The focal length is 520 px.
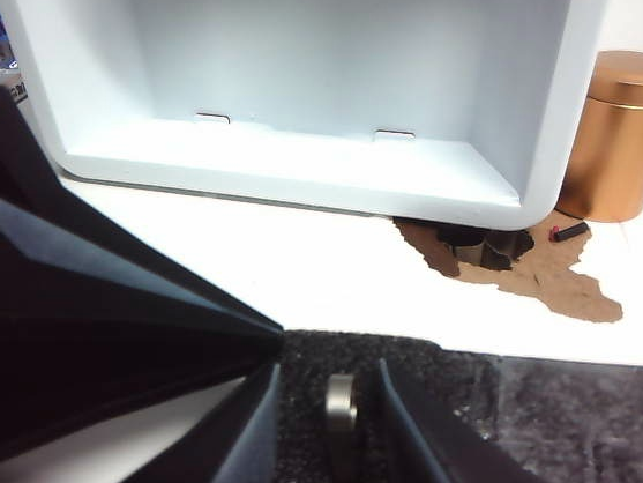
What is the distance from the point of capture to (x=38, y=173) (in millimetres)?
96

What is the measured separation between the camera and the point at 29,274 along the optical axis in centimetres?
7.8

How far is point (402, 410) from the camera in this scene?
0.08 m

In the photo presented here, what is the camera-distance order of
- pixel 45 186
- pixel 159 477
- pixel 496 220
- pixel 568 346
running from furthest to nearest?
1. pixel 496 220
2. pixel 568 346
3. pixel 45 186
4. pixel 159 477

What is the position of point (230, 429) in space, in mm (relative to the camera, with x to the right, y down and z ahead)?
(-13, 26, 74)

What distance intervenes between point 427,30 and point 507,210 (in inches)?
3.23

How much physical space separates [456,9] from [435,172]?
0.07 meters

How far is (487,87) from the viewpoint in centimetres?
22.0

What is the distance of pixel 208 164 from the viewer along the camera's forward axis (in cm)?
25.2

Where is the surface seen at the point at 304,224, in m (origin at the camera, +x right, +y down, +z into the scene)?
(-0.008, -0.008, 0.236)

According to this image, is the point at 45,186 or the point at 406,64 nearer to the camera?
the point at 45,186

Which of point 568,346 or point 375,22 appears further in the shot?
point 375,22

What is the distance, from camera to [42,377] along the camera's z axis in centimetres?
8.8

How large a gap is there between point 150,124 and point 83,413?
0.735ft

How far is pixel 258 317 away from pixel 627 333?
0.15m

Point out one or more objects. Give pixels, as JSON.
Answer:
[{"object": "USB flash drive", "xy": [339, 414]}, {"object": "black sponge", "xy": [522, 421]}]

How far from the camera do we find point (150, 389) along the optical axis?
9.6 centimetres

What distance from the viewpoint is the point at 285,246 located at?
224mm
